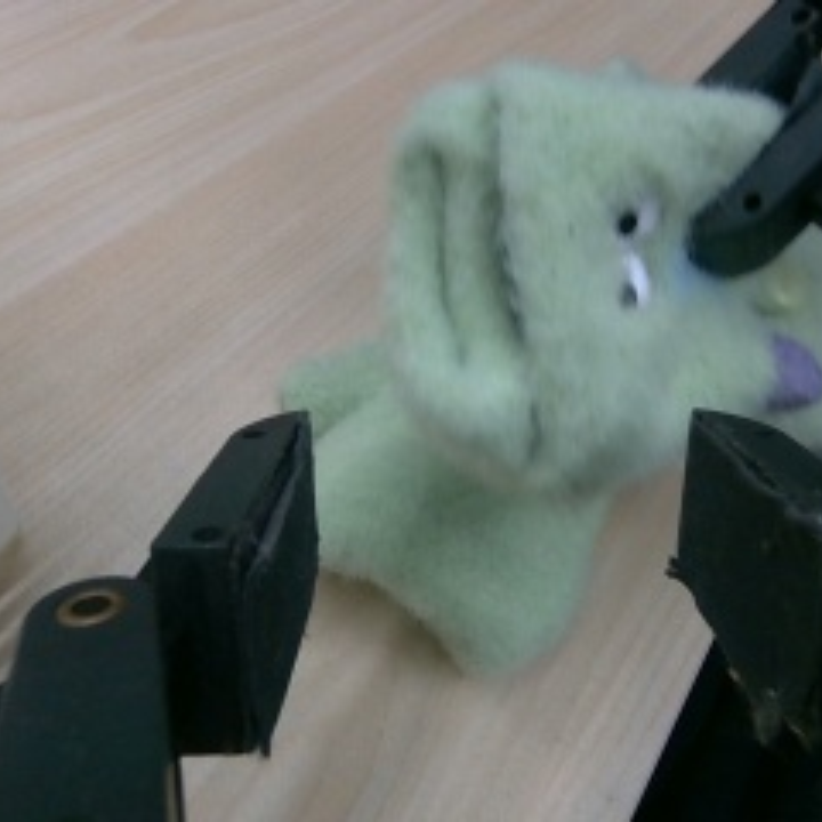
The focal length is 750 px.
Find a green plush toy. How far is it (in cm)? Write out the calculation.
Pixel: (494, 416)
Edges: (409, 128), (644, 474)
Apparent span = sqrt((644 - 409)^2 + (474 - 128)^2) = 418 px
Real span: about 6.7 cm
Depth = focal length * real span / apparent span = 750 * 6.7 / 418 = 12.0 cm
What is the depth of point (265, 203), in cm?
22.4
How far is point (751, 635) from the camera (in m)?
0.08
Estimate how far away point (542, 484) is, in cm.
11.8
